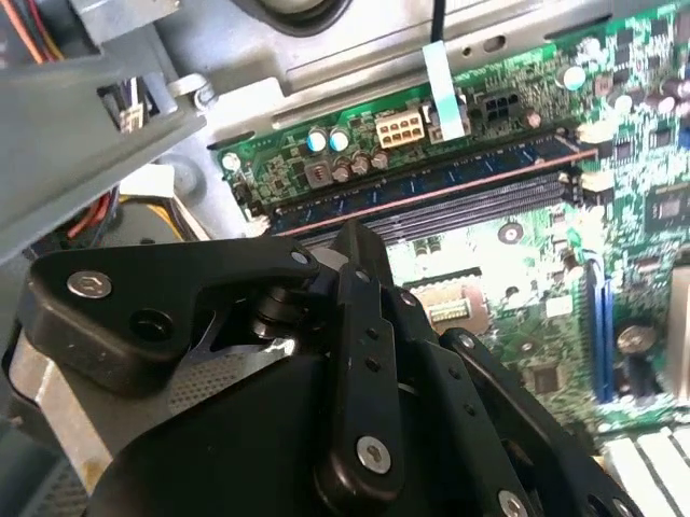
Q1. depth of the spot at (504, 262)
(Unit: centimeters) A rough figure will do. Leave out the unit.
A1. 22

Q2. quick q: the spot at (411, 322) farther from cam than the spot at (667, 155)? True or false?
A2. False.

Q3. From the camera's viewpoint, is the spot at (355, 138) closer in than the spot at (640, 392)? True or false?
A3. True.

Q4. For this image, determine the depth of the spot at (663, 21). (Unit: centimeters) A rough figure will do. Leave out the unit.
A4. 16

